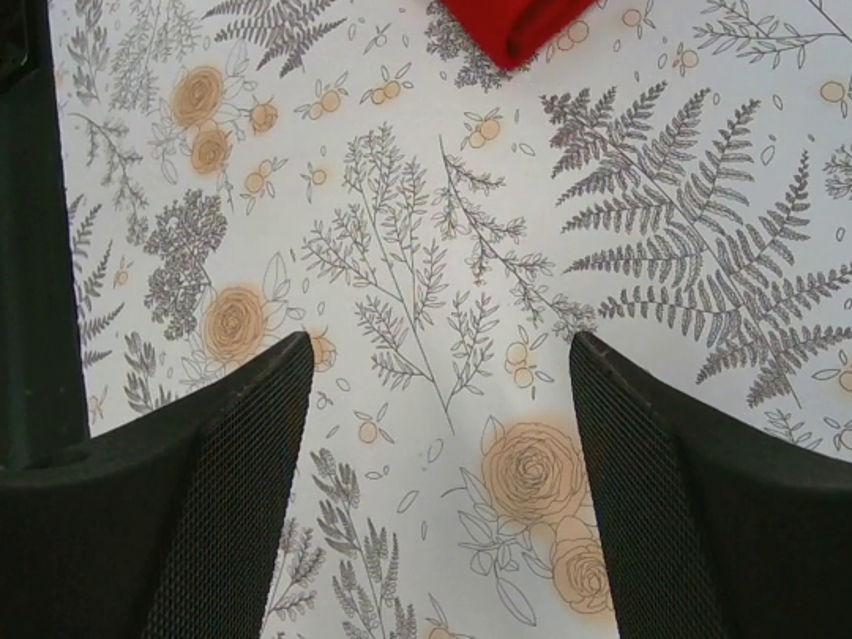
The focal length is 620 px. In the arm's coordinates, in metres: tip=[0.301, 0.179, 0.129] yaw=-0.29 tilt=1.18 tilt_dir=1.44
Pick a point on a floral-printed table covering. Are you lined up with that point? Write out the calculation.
Floral-printed table covering: at (709, 180)
Where the gripper would land, going straight down: (546, 387)
Gap right in the picture ~ 0.069 m
Gap up in the picture ~ 0.079 m
Picture right, in the arm's axes = (cos(yaw), sin(yaw)) = (cos(-0.29), sin(-0.29)) = (0.958, -0.286)
Picture up, in the arm's axes = (-sin(yaw), cos(yaw)) = (0.286, 0.958)
Move = gap right * picture right + gap up * picture up = 0.069 * (0.958, -0.286) + 0.079 * (0.286, 0.958) = (0.089, 0.056) m
Target = tip + move = (0.301, 0.179) + (0.089, 0.056) = (0.390, 0.235) m
Length of the move = sqrt(0.089**2 + 0.056**2) = 0.105 m
Lined up (within 0.02 m)? 0.105 >= 0.02, so no
